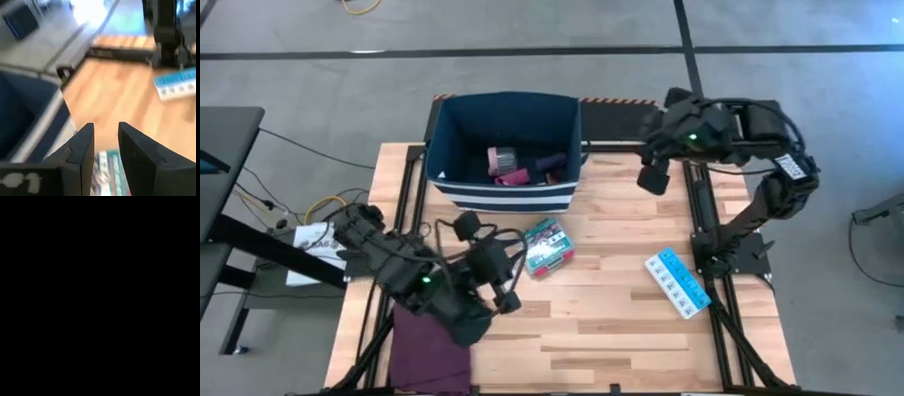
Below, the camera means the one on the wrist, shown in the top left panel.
According to the camera on the gripper, do we move up or down to point at the packet at [106, 169]? Answer in a sentence.
To aim directly at the packet at [106, 169], the end effector must shift, in its own camera frame, down.
How far forward of the tool tip is the packet at [106, 169], along the tool axis? Answer in a sentence.
Projected onto the approach axis, the distance from the fingertips to the packet at [106, 169] comes to 25.9 cm.
